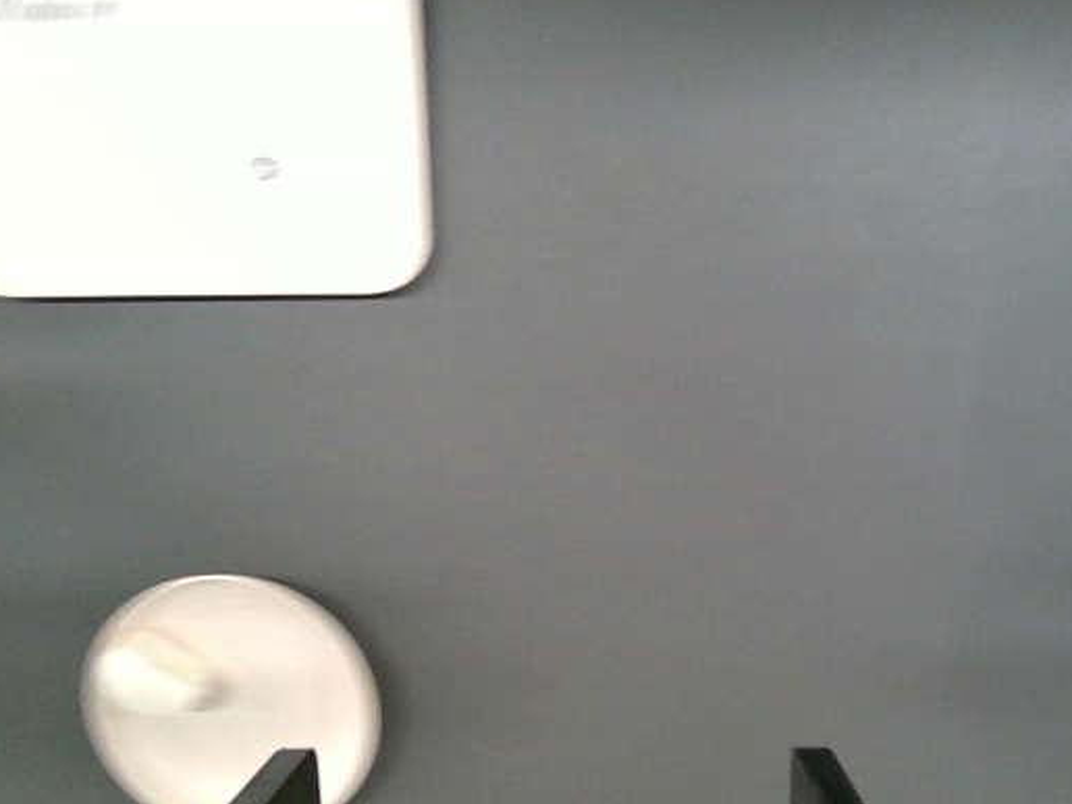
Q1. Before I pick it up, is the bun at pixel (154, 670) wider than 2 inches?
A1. Yes

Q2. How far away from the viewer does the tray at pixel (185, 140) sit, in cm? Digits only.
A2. 50.5

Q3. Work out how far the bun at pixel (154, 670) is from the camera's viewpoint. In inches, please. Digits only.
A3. 21.0

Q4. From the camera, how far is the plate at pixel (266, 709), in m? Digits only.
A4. 0.574

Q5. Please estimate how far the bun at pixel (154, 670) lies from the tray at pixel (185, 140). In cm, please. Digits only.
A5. 34.5

